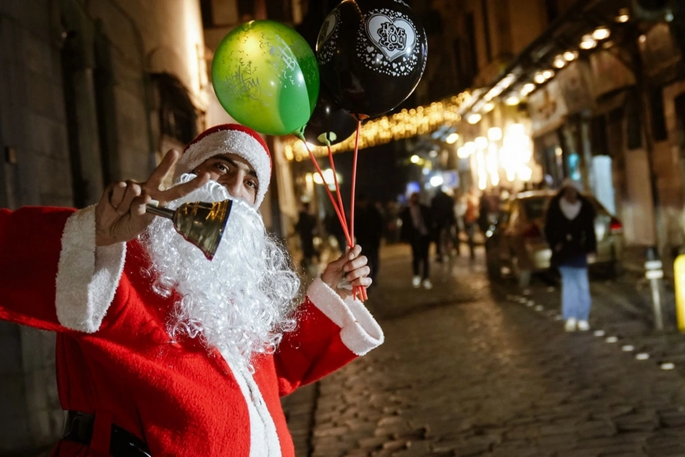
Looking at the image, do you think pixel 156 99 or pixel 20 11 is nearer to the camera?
pixel 20 11

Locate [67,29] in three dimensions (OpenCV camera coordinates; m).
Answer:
(-2.66, -1.93, 6.51)

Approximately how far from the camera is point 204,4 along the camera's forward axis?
15.1 m

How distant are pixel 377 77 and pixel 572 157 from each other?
62.5ft

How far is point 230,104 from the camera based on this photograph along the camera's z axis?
263cm

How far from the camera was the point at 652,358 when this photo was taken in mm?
6543

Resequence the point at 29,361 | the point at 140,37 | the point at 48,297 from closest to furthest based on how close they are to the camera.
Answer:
the point at 48,297 → the point at 29,361 → the point at 140,37

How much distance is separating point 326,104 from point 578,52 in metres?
15.2

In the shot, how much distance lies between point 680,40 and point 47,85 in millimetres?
10153

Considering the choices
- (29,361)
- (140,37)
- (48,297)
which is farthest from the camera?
(140,37)

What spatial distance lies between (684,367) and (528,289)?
227 inches

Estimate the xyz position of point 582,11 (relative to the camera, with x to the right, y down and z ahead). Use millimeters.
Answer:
(4572, -4126, 12797)

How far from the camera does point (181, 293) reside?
6.16ft

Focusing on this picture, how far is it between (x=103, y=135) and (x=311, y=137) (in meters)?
5.77

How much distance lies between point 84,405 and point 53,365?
3957mm

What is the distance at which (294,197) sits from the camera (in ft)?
134

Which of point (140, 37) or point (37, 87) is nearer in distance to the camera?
point (37, 87)

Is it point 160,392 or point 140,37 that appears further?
point 140,37

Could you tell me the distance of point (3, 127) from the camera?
4.93 meters

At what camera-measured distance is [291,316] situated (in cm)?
232

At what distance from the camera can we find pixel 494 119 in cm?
2739

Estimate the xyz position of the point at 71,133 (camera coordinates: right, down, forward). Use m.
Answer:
(-2.94, -1.03, 7.29)

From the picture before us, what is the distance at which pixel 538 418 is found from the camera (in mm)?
5145
